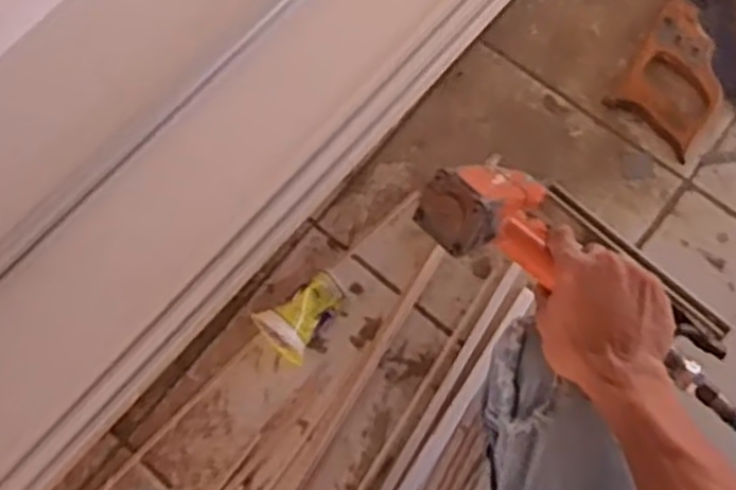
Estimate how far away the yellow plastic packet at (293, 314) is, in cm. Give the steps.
Edge pixels: (266, 339), (343, 291)
Actual size ≈ 9.6 cm
Size in the image = √((343 − 266)² + (339 − 291)²) = 91 px
Focal length ≈ 840 px
Depth = focal length × actual size / size in the image = 840 × 9.6 / 91 = 88.6 cm
